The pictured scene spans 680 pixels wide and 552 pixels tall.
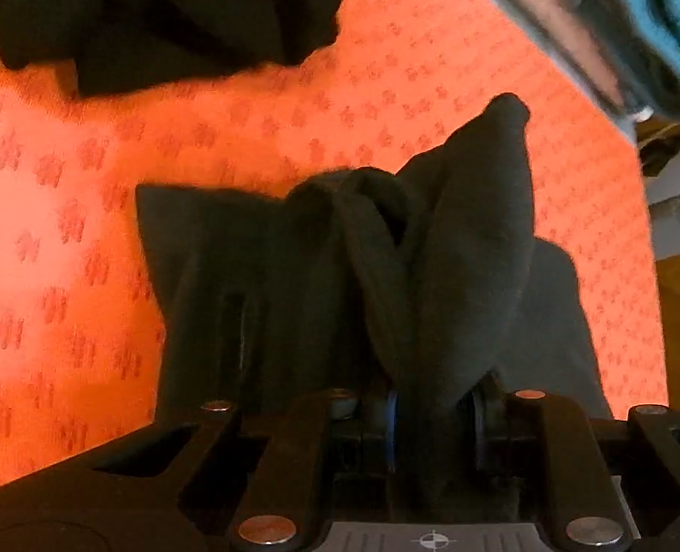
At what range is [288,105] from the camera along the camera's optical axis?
267 mm

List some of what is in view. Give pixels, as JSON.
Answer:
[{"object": "dark grey garment", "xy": [442, 284]}]

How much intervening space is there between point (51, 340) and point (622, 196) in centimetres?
56.1

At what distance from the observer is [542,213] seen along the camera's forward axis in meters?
0.412

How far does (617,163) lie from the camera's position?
0.560m

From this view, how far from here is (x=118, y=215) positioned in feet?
0.656

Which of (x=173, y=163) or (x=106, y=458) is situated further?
(x=173, y=163)

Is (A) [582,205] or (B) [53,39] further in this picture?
(A) [582,205]

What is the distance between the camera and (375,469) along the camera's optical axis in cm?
10.0

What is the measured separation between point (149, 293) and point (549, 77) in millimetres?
440

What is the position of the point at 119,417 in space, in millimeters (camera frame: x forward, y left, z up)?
(185, 80, -50)

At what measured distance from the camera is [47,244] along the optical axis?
18.0 cm

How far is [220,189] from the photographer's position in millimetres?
212

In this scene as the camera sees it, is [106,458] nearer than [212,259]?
Yes

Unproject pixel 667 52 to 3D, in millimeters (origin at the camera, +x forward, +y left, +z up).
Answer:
(448, -317, 220)

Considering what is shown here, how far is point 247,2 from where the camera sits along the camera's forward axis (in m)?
0.215

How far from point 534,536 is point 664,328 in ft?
4.082

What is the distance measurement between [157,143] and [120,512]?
0.177 meters
